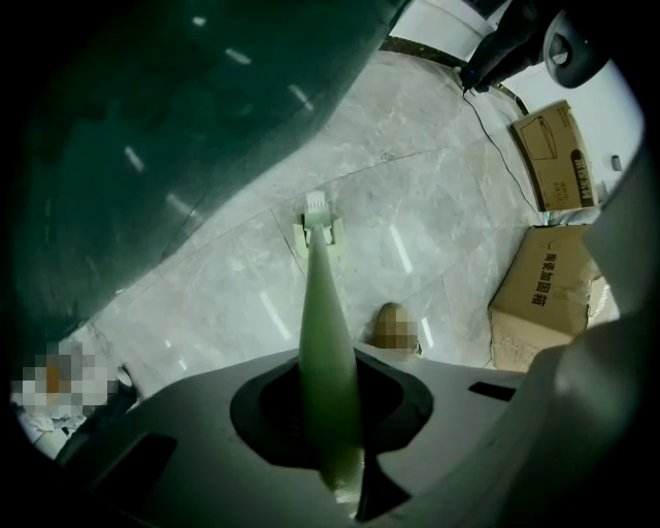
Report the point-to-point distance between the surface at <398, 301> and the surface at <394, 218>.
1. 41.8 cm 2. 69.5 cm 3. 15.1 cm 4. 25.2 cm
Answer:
4.
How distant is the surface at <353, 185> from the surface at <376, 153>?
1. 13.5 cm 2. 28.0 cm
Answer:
1.
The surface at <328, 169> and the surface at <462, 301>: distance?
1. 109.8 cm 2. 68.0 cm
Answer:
2.
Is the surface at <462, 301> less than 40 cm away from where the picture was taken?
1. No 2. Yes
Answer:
1.
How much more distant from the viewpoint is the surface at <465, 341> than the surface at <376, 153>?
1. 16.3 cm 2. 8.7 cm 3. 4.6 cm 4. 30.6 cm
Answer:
1.
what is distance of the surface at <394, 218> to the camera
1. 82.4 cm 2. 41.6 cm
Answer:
2.
